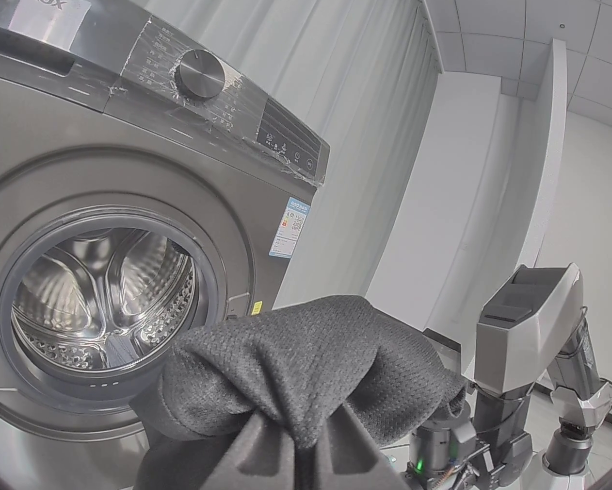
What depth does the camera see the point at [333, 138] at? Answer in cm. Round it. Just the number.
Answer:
133
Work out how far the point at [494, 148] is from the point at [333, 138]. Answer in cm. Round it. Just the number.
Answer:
212
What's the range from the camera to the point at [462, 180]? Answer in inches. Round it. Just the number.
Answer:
91
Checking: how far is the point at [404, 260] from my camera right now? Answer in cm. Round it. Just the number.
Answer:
250
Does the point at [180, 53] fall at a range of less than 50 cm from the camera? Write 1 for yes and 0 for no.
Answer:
1
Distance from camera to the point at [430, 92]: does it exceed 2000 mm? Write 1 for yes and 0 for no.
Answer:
1
